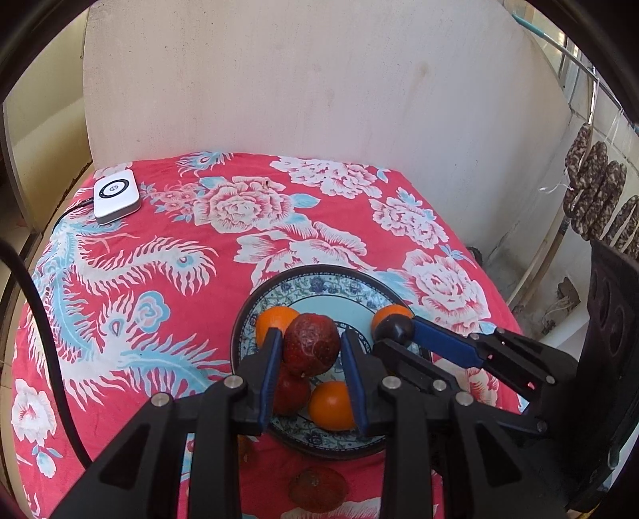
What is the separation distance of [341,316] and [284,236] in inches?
3.93

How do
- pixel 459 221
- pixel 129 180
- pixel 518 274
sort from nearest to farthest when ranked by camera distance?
pixel 129 180 < pixel 459 221 < pixel 518 274

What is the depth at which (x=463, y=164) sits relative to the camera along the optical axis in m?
0.461

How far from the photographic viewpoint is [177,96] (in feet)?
0.756

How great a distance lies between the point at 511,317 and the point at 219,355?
349 mm

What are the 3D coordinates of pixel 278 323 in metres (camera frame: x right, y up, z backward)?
(-0.017, -0.030, -0.141)

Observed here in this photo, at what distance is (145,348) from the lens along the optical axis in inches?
5.47

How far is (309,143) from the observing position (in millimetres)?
356

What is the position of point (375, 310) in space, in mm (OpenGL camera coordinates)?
(57, -32, -200)

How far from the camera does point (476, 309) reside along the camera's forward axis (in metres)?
0.238

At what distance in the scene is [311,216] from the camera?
273 millimetres

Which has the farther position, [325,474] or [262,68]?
[262,68]

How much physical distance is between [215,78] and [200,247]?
0.236 m

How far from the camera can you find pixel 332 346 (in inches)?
4.59

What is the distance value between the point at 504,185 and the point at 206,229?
0.831 meters

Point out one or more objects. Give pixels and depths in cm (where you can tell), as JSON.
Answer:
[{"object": "wrinkled dark-red fruit", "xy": [312, 345], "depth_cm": 11.3}, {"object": "patterned plate", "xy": [319, 286], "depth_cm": 20.2}, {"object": "orange", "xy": [276, 321]}]

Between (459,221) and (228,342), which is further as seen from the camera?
(459,221)

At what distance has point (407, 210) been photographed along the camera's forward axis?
0.346 metres
